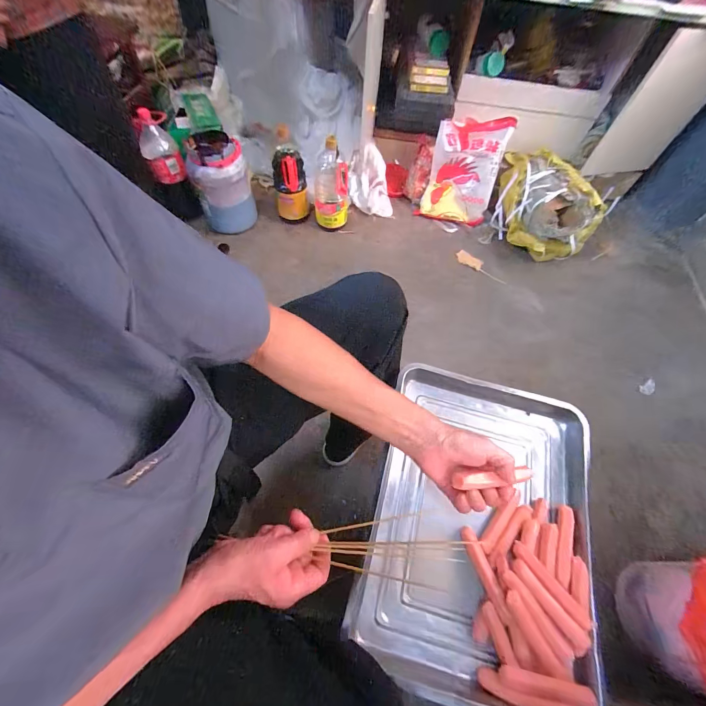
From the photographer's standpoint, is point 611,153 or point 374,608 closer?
point 374,608

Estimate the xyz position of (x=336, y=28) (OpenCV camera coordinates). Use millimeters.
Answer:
(-49, -987, 985)

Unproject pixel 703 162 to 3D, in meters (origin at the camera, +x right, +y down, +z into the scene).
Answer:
(1.160, -0.630, 1.070)

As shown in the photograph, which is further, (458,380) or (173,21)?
(173,21)

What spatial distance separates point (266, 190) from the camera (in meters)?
1.237

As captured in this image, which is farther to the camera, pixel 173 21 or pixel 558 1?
pixel 173 21

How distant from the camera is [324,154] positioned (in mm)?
998

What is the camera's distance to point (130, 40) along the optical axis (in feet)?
3.338

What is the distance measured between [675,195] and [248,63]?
1576 millimetres

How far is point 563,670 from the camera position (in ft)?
1.323

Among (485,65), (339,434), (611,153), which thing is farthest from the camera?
(611,153)

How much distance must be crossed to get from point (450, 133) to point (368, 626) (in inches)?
51.45

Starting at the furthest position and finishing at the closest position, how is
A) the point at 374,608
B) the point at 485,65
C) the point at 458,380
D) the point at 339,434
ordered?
the point at 485,65, the point at 339,434, the point at 458,380, the point at 374,608

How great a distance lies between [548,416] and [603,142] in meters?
1.071

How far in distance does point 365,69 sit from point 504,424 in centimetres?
121.4

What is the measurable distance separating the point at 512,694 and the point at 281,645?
0.290m

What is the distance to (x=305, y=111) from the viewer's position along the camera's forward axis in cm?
113.5

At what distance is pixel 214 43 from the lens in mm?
1162

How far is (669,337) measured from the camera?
3.064ft

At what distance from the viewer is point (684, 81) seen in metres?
0.915

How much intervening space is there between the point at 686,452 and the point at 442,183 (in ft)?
3.383

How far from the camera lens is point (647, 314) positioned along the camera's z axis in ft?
3.263

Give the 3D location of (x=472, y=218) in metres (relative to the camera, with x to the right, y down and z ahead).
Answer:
(0.430, -0.487, 1.167)
